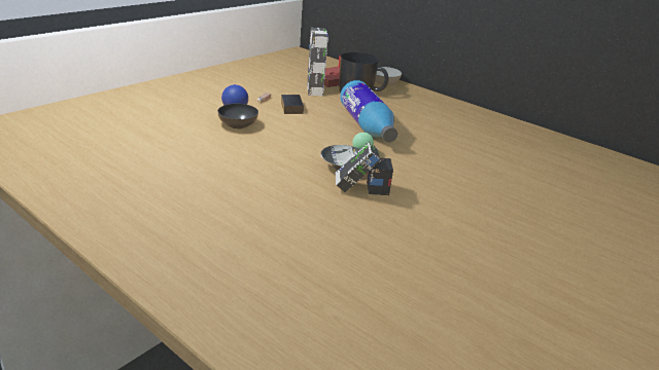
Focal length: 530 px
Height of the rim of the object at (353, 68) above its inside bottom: 8.3 centimetres
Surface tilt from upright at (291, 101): 88 degrees
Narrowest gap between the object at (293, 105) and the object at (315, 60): 5.4 centimetres
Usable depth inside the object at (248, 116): 2.6 centimetres
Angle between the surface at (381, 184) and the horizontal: 90 degrees
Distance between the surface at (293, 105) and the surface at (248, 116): 10.6 centimetres
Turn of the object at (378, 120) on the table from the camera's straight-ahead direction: 19 degrees
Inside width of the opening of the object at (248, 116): 7.8 centimetres
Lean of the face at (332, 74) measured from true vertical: 88 degrees
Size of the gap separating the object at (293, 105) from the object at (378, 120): 8.5 centimetres
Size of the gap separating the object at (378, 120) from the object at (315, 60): 8.6 centimetres
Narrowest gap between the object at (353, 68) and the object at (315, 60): 3.8 centimetres
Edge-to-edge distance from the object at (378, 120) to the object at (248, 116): 19.2 centimetres
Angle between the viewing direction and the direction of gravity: 60 degrees
